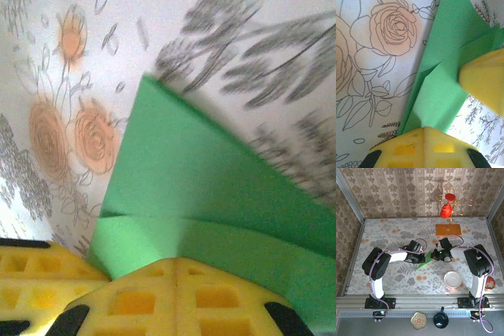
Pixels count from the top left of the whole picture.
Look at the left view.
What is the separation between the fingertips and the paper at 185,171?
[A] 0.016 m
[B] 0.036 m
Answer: B
